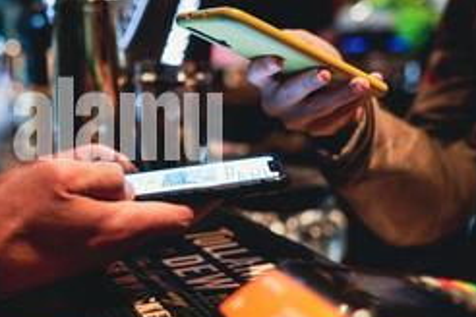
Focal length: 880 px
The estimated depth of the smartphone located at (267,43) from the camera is 674 millimetres.
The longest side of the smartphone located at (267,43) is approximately 166 millimetres.
